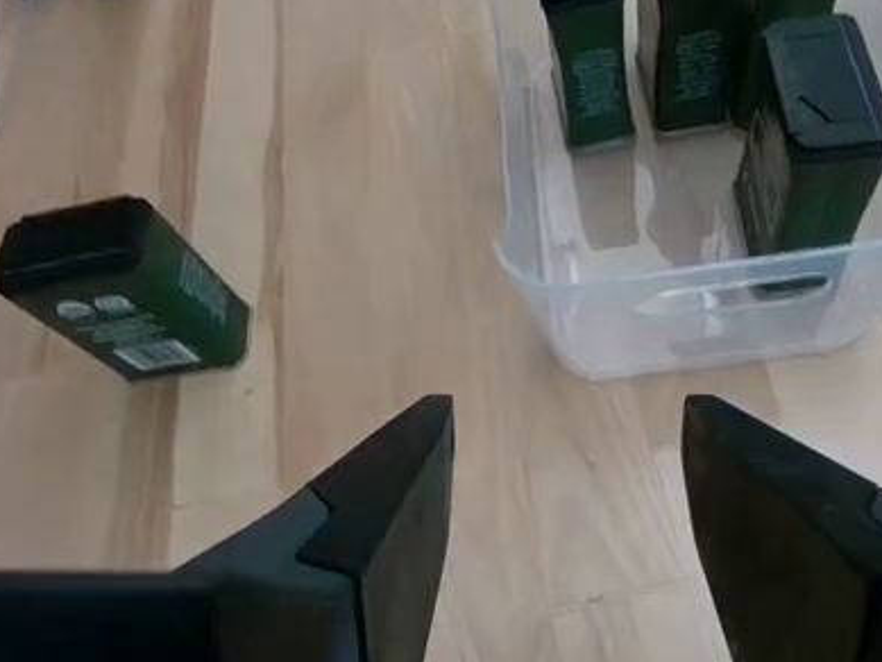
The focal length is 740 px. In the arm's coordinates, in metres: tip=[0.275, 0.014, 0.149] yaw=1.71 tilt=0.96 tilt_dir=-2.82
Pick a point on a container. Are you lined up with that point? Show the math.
Container: pixel (638, 236)
Going straight down, the gripper lands at: (645, 606)
Gap right in the image ≈ 0.012 m
Gap up in the image ≈ 0.145 m
Image right, in the arm's axes = (cos(yaw), sin(yaw)) = (cos(1.71), sin(1.71)) = (-0.139, 0.990)
Image up, in the arm's axes = (-sin(yaw), cos(yaw)) = (-0.990, -0.139)
Move = gap right × image right + gap up × image up = 0.012 × (-0.139, 0.990) + 0.145 × (-0.990, -0.139) = (-0.145, -0.008) m
Target = tip + move = (0.275, 0.014) + (-0.145, -0.008) = (0.130, 0.006) m
Distance to move = √((-0.145)² + (-0.008)²) = 0.145 m
Lined up (within 0.02 m)? 0.145 ≥ 0.02, so no
